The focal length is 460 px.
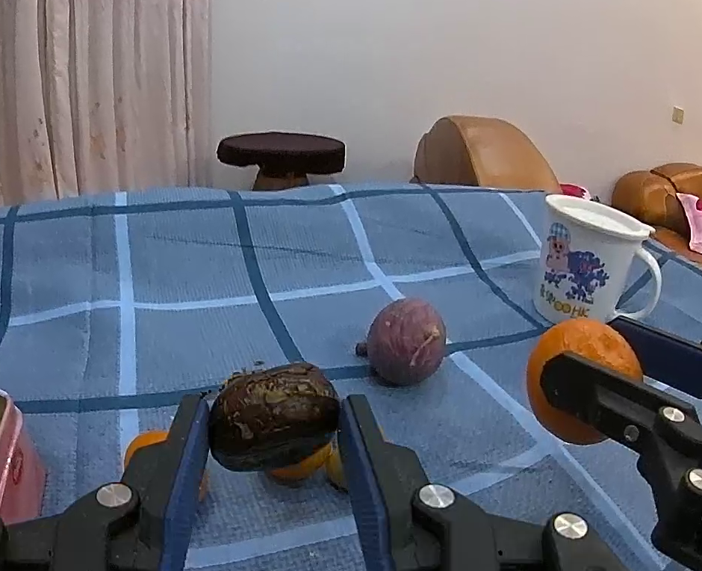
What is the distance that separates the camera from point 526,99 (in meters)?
2.341

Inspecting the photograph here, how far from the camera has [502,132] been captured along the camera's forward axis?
1.446m

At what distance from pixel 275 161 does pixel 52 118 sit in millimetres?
1016

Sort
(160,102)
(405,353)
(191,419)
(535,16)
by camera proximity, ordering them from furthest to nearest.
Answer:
(535,16), (160,102), (405,353), (191,419)

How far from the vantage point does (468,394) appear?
0.882ft

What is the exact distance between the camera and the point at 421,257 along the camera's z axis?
0.429 meters

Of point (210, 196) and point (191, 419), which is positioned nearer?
point (191, 419)

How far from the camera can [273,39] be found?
2.286 metres

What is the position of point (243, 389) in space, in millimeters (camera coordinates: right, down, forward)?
(-27, 27, 115)

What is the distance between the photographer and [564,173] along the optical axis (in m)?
2.483

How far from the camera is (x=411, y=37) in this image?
2255mm

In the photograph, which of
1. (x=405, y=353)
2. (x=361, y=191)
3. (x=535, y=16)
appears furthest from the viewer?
(x=535, y=16)

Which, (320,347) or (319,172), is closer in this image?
(320,347)

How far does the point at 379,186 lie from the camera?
1.538 feet

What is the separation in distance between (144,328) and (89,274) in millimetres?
86

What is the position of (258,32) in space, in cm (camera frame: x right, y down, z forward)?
(-46.7, -142.0, 225.9)

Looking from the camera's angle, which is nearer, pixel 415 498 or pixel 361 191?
pixel 415 498

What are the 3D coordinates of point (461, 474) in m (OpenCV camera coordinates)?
(0.058, 0.093, 0.213)

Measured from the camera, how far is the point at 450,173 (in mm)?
1556

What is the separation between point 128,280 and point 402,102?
2.376 m

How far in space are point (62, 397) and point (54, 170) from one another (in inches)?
54.60

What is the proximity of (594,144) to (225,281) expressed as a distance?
270.2 centimetres

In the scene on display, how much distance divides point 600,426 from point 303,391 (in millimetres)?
88
